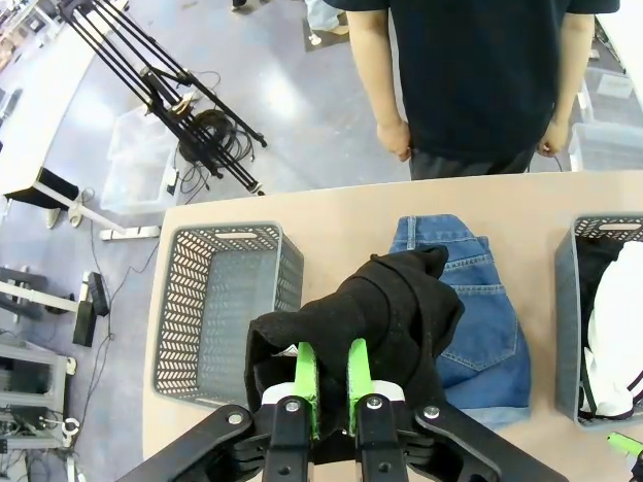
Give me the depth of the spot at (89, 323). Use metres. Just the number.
1.874
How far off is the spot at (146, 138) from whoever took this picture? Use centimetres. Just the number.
213.1
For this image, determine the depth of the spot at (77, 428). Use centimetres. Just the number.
172.5
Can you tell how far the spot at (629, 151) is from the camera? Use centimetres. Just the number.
126.2
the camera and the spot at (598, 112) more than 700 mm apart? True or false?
True
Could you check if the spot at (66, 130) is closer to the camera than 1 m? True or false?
False
